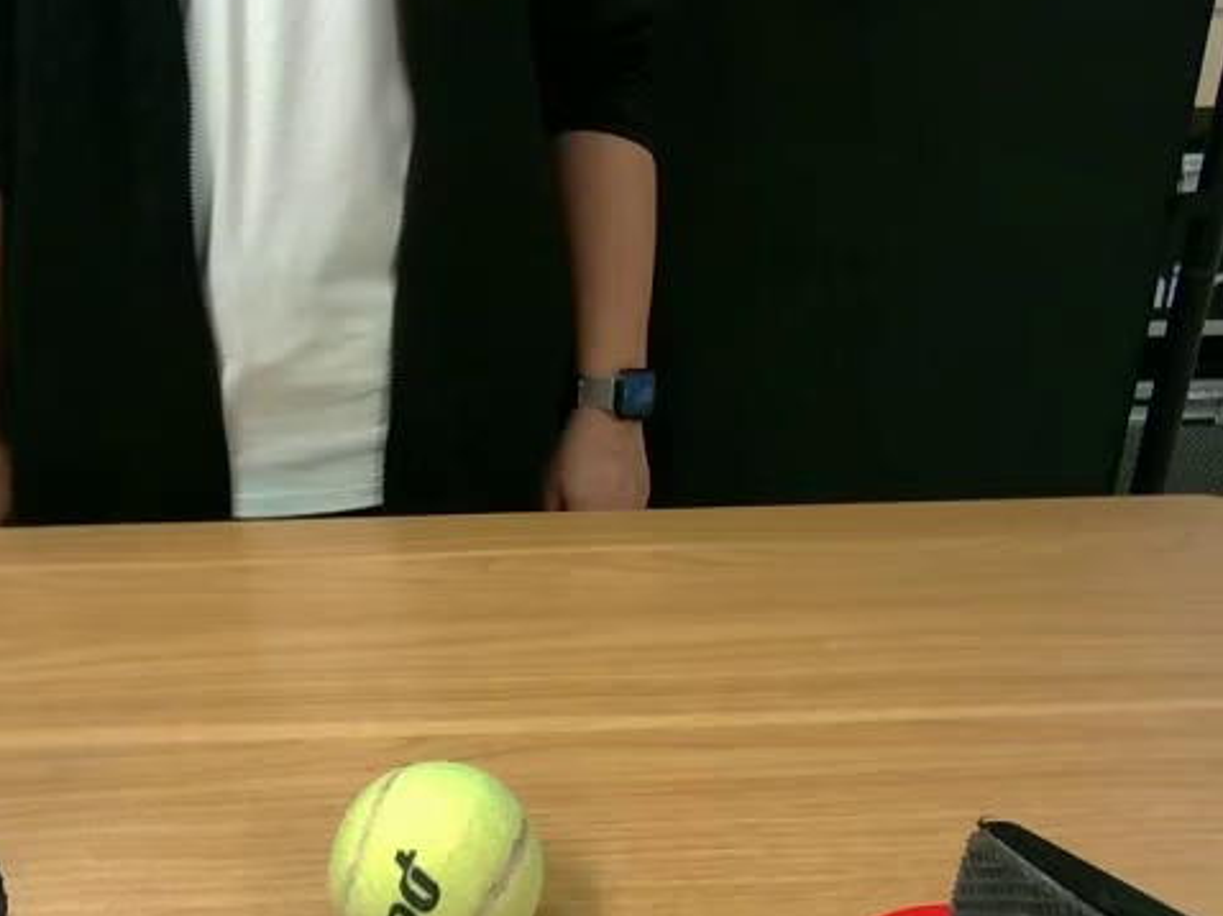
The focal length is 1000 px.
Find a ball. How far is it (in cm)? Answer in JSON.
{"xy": [433, 863], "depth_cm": 27.6}
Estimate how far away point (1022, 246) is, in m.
0.860
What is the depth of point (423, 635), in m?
0.502
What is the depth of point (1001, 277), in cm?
86.8
